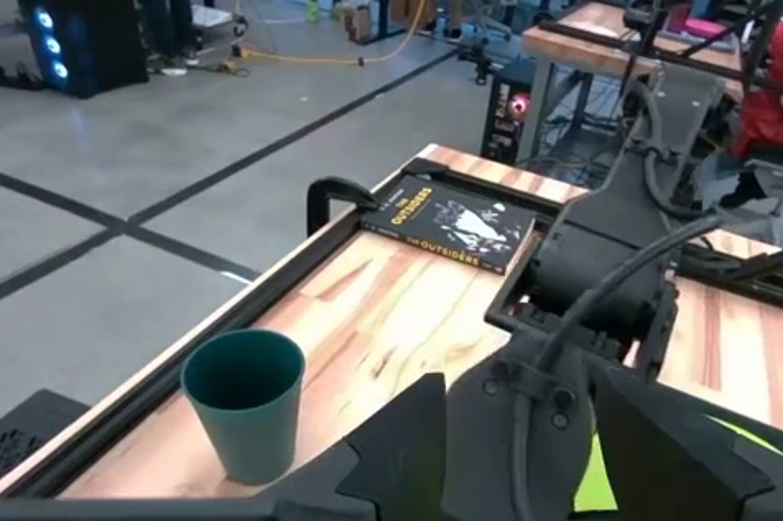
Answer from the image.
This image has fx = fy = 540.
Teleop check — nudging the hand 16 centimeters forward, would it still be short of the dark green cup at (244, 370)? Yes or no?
Yes
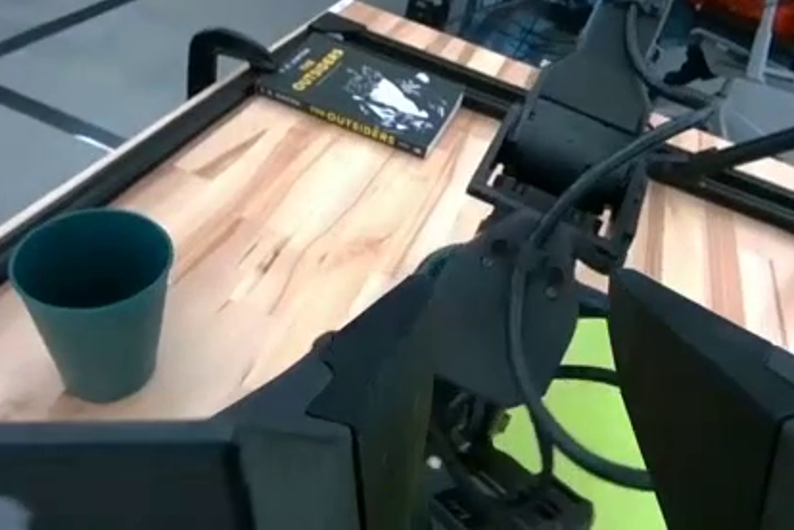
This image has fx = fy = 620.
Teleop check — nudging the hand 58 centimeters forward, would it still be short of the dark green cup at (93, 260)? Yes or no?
No
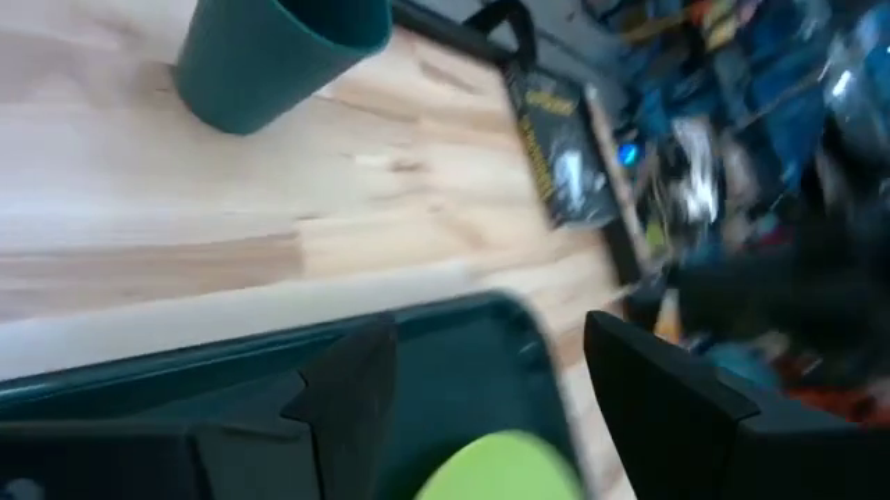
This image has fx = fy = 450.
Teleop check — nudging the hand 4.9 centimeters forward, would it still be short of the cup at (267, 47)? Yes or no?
Yes
